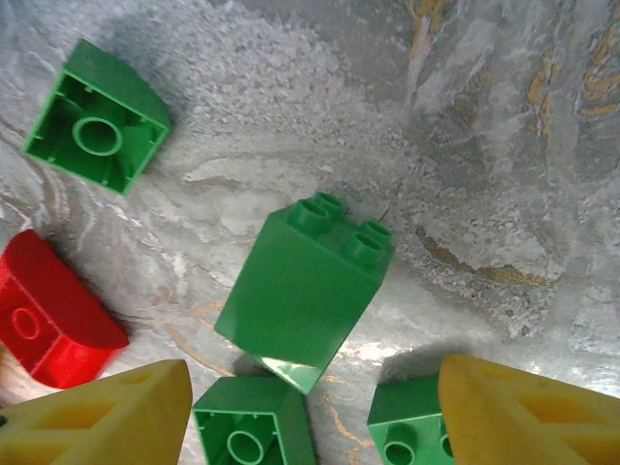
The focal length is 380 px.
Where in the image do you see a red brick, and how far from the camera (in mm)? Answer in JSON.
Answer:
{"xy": [53, 310], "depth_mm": 140}

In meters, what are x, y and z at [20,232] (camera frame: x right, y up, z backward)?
(-0.117, 0.000, -0.150)

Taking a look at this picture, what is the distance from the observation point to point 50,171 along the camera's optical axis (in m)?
0.152

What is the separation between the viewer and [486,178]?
0.338ft

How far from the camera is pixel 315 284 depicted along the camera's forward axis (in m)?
0.090

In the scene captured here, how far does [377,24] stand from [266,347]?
92mm

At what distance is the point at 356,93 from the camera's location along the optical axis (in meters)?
0.109

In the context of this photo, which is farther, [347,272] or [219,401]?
[219,401]

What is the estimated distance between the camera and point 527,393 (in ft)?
0.231

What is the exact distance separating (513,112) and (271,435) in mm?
123

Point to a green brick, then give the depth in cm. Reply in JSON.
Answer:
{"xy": [305, 287], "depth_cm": 9.1}

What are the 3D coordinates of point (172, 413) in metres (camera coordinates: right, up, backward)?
(-0.031, -0.040, -0.084)

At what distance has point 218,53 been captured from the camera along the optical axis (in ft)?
0.391

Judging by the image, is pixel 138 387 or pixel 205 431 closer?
pixel 138 387

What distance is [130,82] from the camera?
122mm

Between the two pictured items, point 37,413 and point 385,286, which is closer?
point 37,413

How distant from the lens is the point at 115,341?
0.149m

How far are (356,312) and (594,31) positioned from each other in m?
0.087

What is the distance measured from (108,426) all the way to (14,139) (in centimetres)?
14.7
